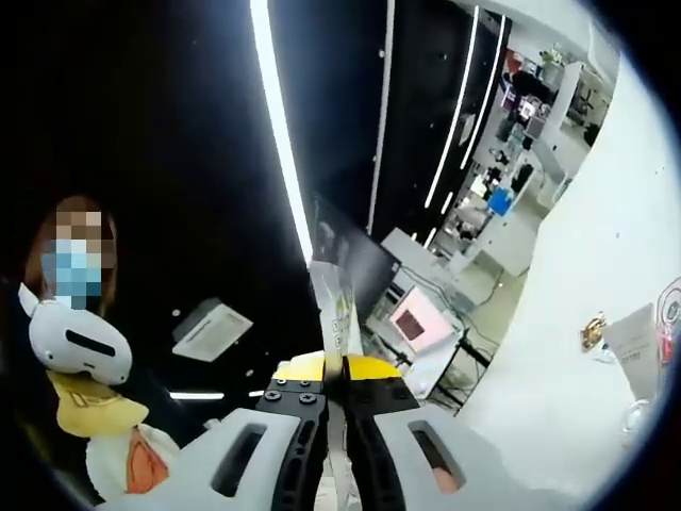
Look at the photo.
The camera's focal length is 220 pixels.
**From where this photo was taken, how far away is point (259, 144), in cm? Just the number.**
173.1

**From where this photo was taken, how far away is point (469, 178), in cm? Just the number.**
487.3

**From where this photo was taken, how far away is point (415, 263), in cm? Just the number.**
429.9

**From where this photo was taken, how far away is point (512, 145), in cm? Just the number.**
344.8

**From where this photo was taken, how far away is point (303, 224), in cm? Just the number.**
237.6

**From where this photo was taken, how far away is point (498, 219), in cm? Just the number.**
243.5

